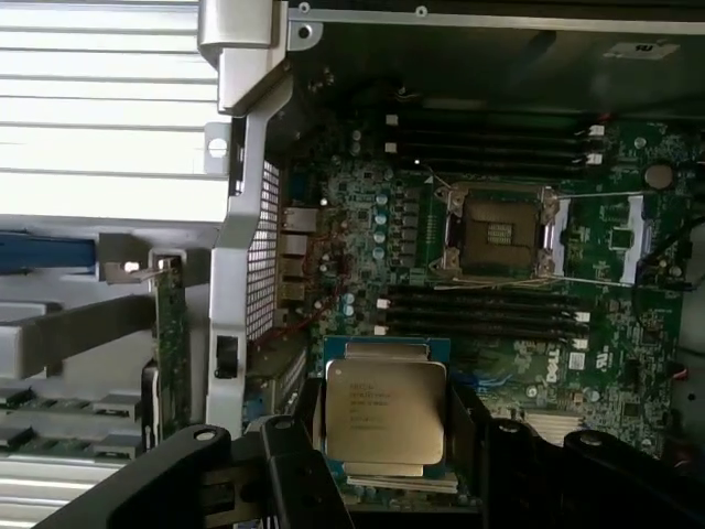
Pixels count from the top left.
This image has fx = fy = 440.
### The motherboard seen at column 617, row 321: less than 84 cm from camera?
yes

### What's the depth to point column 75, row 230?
36.8 cm

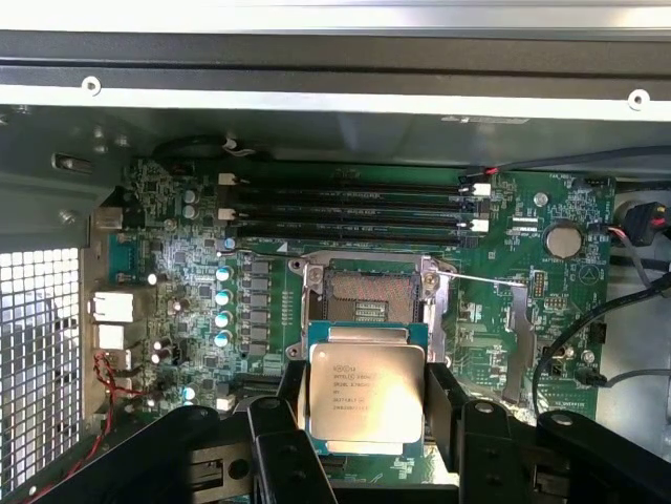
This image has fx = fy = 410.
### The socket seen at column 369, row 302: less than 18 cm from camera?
no

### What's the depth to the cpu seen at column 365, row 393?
14.0 cm

